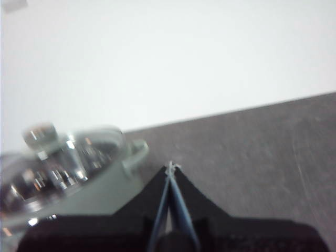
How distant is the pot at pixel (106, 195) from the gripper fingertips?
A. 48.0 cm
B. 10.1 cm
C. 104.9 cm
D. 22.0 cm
D
